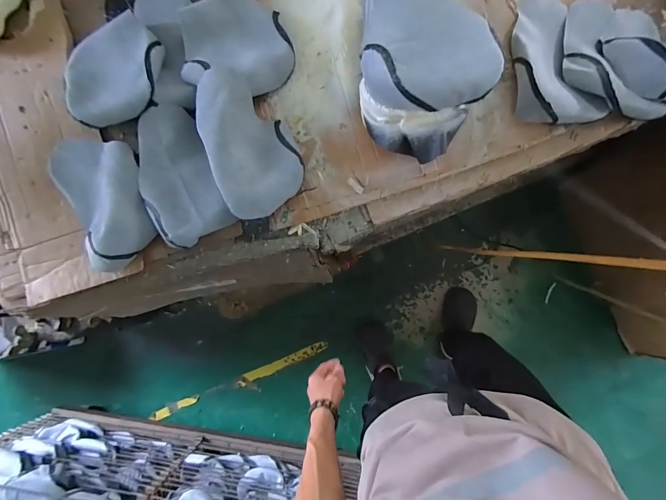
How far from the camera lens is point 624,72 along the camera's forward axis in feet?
2.027

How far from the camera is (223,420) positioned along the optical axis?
141.0 centimetres

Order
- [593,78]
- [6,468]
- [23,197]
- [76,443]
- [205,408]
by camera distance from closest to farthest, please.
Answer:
[593,78], [23,197], [6,468], [76,443], [205,408]

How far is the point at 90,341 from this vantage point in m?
1.455

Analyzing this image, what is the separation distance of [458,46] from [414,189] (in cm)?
25.4

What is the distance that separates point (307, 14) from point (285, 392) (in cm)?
127.1

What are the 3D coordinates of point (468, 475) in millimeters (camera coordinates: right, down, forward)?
(146, 243, 375)

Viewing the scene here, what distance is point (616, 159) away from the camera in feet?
3.471

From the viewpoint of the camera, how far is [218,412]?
142.6 centimetres

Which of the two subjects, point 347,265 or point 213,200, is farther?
point 347,265

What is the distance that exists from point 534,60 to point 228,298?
1.271 m

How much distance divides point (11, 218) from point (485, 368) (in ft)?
3.495

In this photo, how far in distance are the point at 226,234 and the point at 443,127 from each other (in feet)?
1.526

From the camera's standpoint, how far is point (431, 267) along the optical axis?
55.29 inches

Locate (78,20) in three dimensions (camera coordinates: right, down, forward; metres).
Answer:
(-0.544, -0.491, 0.741)

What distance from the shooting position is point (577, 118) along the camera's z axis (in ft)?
2.034

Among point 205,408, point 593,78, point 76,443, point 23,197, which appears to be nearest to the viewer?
point 593,78

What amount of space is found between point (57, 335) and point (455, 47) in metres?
1.303

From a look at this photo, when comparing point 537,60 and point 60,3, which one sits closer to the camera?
point 537,60

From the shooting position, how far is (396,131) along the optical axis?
0.626m

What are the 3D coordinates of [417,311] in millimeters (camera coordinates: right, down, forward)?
(342, 251, 1407)

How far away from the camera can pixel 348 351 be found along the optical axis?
1.382m

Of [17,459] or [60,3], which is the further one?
[17,459]
